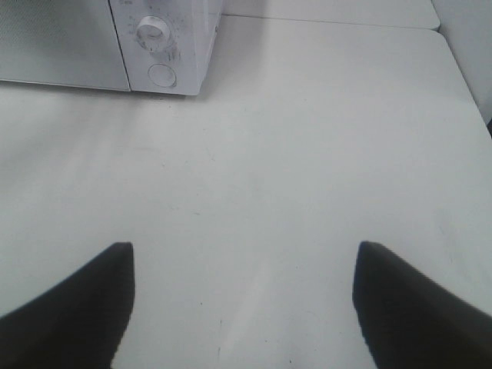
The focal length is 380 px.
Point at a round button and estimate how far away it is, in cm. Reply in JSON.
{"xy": [160, 74], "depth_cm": 49.8}
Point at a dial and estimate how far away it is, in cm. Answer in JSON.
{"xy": [152, 31], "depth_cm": 43.3}
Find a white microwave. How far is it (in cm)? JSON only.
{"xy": [93, 42], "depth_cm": 47.0}
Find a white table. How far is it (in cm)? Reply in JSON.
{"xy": [323, 154], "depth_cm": 48.0}
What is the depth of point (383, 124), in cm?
51.9
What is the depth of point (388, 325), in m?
0.099
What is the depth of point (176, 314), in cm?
35.0
